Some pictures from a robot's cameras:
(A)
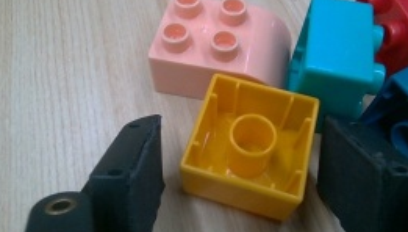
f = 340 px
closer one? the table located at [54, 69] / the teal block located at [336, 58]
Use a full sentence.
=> Looking at the table located at [54, 69] and the teal block located at [336, 58], the camera sits closer to the teal block.
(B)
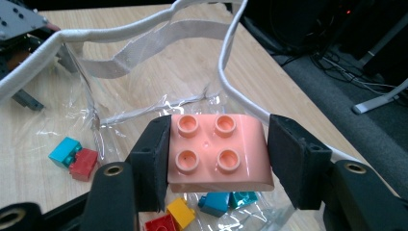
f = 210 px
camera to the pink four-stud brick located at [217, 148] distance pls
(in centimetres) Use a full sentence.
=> From where the picture was taken, the pink four-stud brick located at [217, 148] is about 9.2 cm away.
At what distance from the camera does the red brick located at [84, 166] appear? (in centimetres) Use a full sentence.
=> In camera coordinates, the red brick located at [84, 166] has a depth of 25.1 cm.
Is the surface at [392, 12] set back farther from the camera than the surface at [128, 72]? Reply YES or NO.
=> YES
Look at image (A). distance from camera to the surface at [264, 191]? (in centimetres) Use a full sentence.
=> The camera depth at the surface at [264, 191] is 8.5 cm.
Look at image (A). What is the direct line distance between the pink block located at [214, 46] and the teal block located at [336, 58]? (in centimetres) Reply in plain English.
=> Straight-line distance, the pink block located at [214, 46] to the teal block located at [336, 58]: 3.6 cm.
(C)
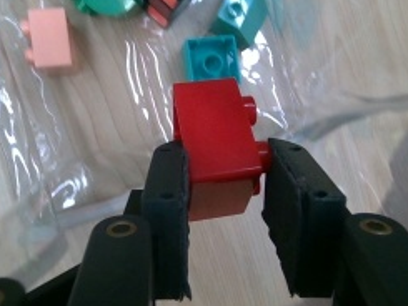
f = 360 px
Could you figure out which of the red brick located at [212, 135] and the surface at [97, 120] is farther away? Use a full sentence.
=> Out of the red brick located at [212, 135] and the surface at [97, 120], the one further from the camera is the surface at [97, 120].
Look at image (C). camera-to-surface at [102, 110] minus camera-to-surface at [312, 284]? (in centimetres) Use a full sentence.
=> Behind the surface at [312, 284], at a greater camera distance, sits the surface at [102, 110], by 15.5 cm.
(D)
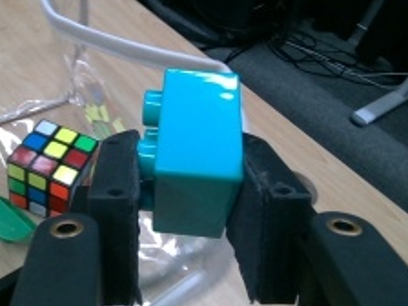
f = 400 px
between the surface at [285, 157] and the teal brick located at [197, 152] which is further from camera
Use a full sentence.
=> Looking at the surface at [285, 157] and the teal brick located at [197, 152], the one further back is the surface at [285, 157].
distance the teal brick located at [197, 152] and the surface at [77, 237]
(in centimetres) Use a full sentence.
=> Measured point to point, the teal brick located at [197, 152] and the surface at [77, 237] are 3.8 cm apart.
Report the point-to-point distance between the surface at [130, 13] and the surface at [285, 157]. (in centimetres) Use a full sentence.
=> The distance from the surface at [130, 13] to the surface at [285, 157] is 32.4 cm.
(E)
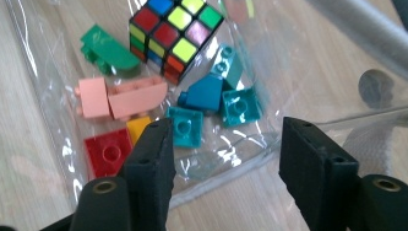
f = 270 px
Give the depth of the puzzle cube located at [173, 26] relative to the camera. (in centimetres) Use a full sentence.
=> The puzzle cube located at [173, 26] is at a depth of 20.6 cm.
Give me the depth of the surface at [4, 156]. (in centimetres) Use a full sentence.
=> The z-distance from the camera to the surface at [4, 156] is 21.6 cm.
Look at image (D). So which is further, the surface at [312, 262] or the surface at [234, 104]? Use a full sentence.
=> Of the surface at [312, 262] and the surface at [234, 104], the one with the larger depth is the surface at [234, 104].
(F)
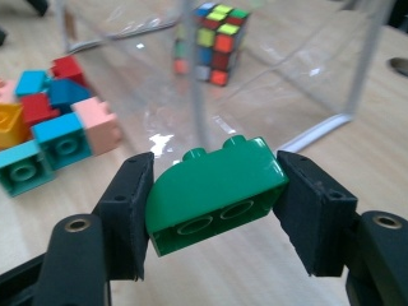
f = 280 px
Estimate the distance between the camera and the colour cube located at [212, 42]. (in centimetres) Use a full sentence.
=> The colour cube located at [212, 42] is at a depth of 25.7 cm.
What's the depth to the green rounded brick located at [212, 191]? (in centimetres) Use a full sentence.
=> The green rounded brick located at [212, 191] appears at a camera distance of 8.3 cm.
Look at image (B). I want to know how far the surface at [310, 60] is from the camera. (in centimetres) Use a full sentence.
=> Along the camera's viewing axis, the surface at [310, 60] is 173.9 cm out.
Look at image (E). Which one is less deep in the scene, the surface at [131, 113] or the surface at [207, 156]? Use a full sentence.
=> Between the surface at [131, 113] and the surface at [207, 156], the lens is nearest to the surface at [131, 113].
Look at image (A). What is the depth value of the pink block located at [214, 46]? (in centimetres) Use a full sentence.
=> The distance from the camera to the pink block located at [214, 46] comes out to 10.7 cm.
